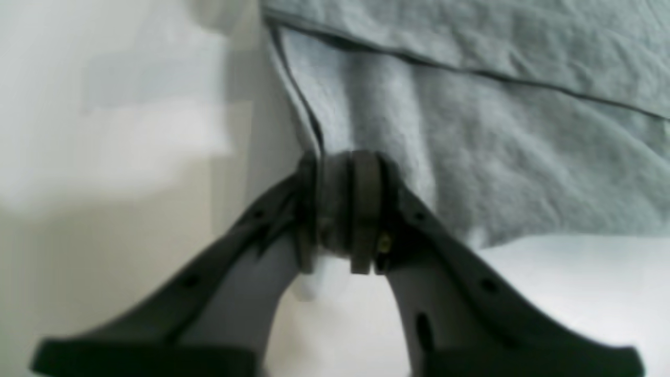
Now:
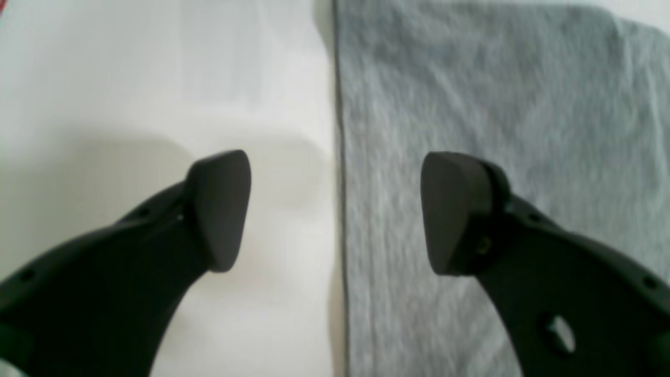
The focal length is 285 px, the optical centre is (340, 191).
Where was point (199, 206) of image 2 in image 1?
on the gripper
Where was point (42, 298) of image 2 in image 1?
on the gripper
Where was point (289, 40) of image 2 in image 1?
out of view
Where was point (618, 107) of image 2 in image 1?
out of view
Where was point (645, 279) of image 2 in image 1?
on the gripper
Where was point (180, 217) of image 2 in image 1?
on the gripper
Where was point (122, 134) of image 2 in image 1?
out of view
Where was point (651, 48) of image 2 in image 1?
out of view
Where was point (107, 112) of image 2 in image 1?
out of view
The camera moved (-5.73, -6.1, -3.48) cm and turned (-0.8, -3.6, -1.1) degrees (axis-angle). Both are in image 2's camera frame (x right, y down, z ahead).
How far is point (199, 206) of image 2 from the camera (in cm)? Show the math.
Same point in image 1: it moves with the camera, so can't triangulate
Depth ~ 7.5 cm
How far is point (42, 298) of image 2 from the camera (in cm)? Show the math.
Same point in image 1: it moves with the camera, so can't triangulate
Depth ~ 4.5 cm
